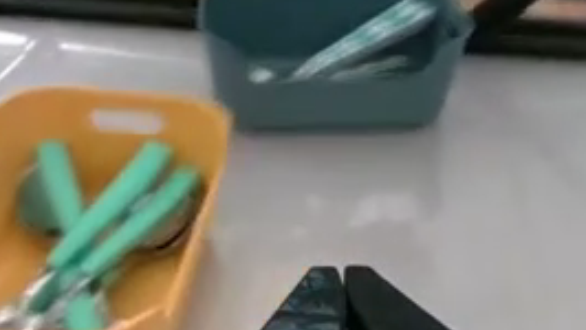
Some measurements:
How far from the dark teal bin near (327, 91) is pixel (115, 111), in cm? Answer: around 16.5 centimetres
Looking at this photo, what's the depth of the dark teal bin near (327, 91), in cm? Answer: around 54.1 centimetres
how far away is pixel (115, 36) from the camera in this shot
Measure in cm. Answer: around 72.3 centimetres
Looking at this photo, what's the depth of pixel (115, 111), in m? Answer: around 0.453 metres
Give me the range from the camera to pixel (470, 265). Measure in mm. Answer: around 437 millimetres
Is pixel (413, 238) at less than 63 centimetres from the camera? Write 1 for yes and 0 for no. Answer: 1
